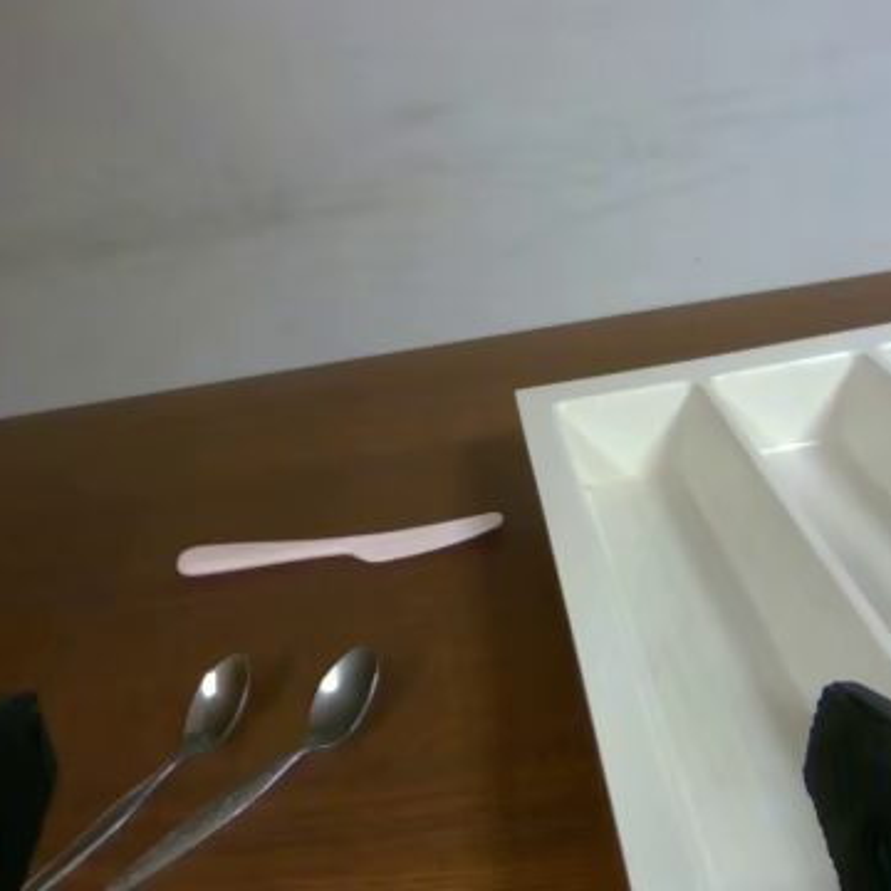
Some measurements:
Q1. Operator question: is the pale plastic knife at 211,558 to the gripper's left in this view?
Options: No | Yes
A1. Yes

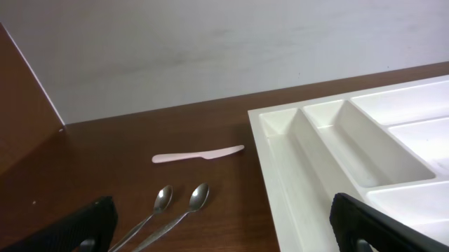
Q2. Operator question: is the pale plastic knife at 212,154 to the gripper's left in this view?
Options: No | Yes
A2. Yes

